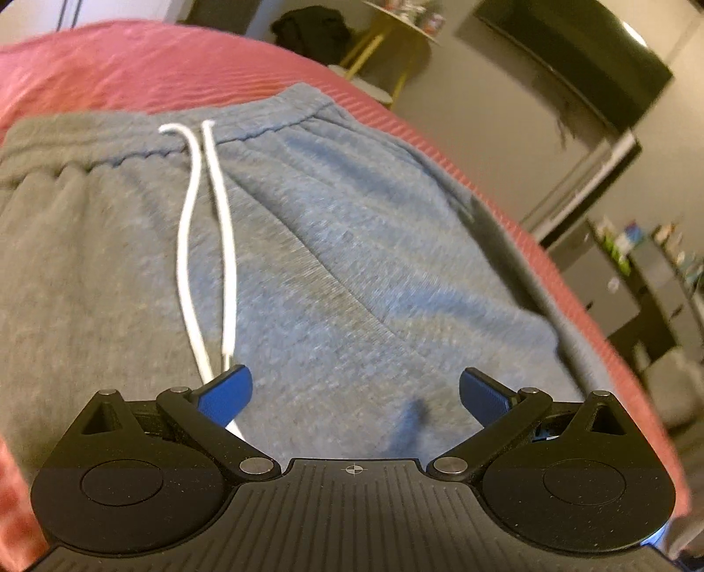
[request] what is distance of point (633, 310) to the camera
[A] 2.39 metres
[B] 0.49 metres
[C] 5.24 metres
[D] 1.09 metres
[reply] D
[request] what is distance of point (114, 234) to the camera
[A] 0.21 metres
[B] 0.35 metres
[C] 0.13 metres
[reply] C
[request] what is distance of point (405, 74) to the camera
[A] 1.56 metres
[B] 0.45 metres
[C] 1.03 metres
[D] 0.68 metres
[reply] A
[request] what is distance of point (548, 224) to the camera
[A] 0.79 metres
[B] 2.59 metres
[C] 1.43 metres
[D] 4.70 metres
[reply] C
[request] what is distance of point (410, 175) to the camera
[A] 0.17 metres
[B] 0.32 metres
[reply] B
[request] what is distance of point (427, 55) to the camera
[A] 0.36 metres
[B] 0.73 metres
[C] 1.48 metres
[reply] C
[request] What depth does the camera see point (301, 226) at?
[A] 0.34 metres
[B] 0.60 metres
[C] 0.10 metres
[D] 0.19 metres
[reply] D
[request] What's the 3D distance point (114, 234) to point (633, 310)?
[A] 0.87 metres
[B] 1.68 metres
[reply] B
